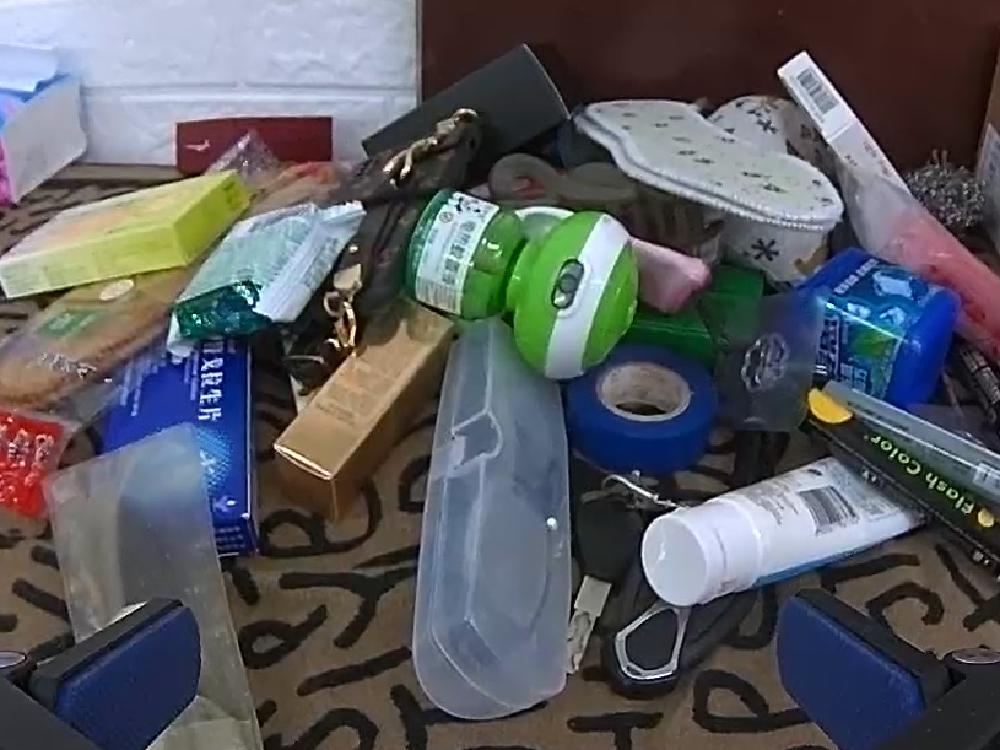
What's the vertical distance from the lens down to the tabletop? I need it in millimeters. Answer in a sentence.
The camera is 227 mm above the tabletop.
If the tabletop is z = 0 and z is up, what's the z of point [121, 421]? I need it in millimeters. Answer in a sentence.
Point [121, 421] is 15 mm above the tabletop.
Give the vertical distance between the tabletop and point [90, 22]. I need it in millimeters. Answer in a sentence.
Measured up from the tabletop, point [90, 22] is at 87 mm.
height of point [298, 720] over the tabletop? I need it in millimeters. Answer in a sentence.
Measured up from the tabletop, point [298, 720] is at 0 mm.
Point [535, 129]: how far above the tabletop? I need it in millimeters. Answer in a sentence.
Point [535, 129] is 60 mm above the tabletop.
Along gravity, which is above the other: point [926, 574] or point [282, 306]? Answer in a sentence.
The one that's higher is point [282, 306].
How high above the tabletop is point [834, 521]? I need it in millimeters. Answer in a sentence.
Measured up from the tabletop, point [834, 521] is at 24 mm.
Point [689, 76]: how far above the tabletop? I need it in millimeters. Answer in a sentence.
Relative to the tabletop, the height of point [689, 76] is 63 mm.
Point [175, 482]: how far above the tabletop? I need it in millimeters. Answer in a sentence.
Relative to the tabletop, the height of point [175, 482] is 27 mm.
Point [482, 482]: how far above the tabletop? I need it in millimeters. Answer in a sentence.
Point [482, 482] is 38 mm above the tabletop.
